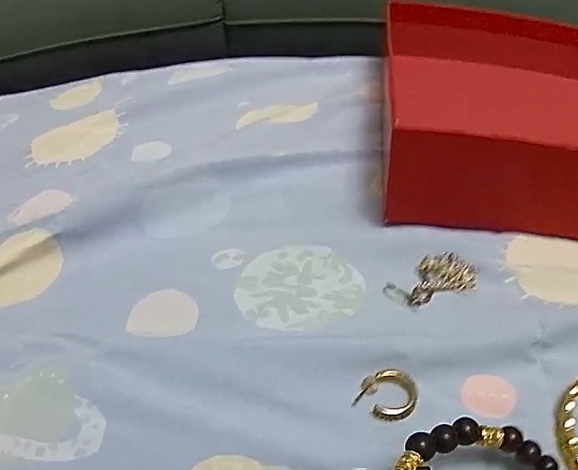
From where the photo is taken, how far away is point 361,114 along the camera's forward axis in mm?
322

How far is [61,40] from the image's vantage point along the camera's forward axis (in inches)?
35.48

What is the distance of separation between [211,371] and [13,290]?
0.374 ft

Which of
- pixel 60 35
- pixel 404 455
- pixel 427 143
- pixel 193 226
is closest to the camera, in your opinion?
pixel 404 455

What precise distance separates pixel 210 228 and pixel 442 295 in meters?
0.109

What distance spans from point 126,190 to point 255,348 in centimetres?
13.2

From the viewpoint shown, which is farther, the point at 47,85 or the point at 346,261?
the point at 47,85

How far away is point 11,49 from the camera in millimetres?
915

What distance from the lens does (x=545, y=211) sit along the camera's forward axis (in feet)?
0.705

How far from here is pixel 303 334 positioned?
0.619 ft

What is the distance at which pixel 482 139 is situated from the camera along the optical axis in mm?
200

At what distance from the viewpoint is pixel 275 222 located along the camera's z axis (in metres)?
0.243

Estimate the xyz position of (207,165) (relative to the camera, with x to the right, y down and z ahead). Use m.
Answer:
(-0.044, -0.038, 0.281)

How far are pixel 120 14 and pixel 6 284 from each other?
0.807 metres

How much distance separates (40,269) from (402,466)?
0.186m

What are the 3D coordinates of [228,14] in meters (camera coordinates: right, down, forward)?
(-0.118, -0.389, 0.874)

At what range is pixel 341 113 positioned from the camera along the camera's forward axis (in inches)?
12.78

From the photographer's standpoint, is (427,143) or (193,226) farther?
(193,226)

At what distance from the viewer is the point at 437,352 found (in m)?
0.177

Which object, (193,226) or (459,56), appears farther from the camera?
(459,56)

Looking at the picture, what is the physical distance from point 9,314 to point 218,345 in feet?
0.339

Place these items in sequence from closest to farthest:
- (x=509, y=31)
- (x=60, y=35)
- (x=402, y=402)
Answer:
1. (x=402, y=402)
2. (x=509, y=31)
3. (x=60, y=35)

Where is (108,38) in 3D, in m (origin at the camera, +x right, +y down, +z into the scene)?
(-0.340, -0.370, 0.893)
